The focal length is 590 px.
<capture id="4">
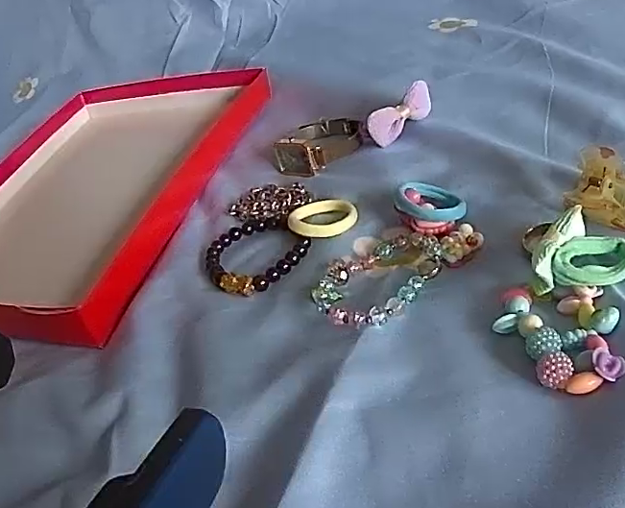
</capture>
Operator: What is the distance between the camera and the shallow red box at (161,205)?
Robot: 34.5 cm
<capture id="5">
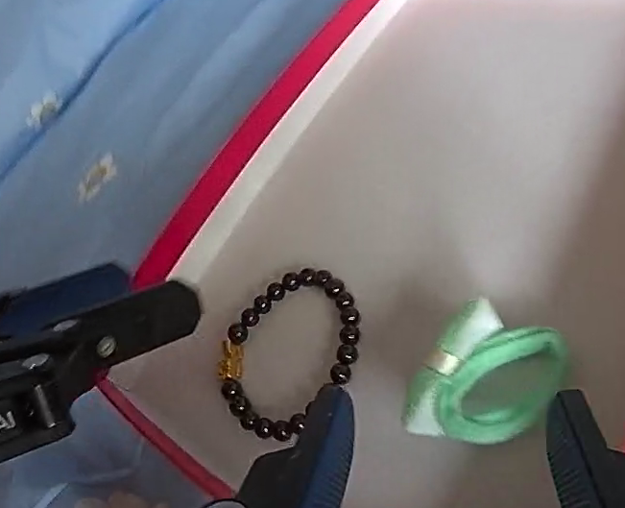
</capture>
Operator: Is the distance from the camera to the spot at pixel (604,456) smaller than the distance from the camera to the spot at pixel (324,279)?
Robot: Yes
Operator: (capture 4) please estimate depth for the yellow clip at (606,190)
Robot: 24.2 cm
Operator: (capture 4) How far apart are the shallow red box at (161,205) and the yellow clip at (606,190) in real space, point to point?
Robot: 24.7 cm
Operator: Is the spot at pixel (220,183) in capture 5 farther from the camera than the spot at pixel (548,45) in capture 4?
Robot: No
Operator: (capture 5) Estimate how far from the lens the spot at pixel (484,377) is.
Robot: 16.8 cm
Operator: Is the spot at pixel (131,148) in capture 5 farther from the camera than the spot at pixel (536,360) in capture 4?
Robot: Yes
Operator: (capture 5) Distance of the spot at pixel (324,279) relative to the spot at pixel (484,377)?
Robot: 8.2 cm
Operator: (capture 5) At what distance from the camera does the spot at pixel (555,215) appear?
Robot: 19.5 cm
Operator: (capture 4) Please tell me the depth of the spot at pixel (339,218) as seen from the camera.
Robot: 32.5 cm
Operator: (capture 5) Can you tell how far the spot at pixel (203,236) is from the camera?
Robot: 27.7 cm
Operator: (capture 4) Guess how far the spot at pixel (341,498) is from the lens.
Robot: 17.7 cm
